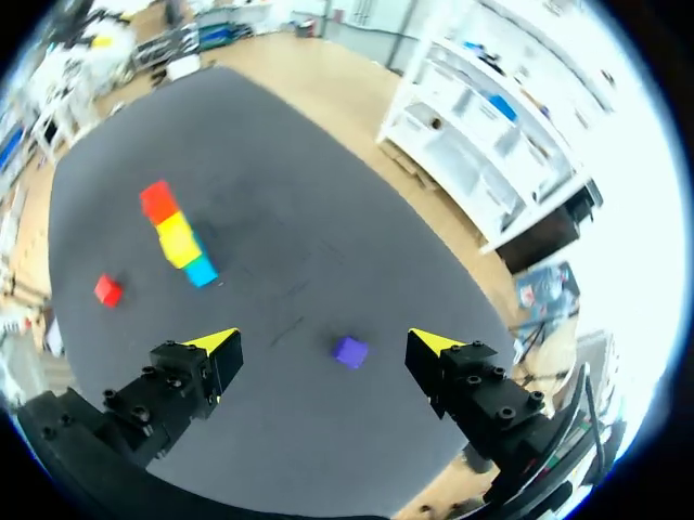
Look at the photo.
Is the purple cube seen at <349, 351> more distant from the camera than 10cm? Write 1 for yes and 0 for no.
1
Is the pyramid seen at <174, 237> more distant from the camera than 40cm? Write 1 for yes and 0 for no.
0
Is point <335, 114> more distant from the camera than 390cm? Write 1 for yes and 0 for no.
0
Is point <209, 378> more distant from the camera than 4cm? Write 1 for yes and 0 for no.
1
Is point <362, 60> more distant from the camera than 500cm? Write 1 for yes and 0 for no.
0
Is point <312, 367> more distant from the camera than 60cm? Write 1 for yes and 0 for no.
0
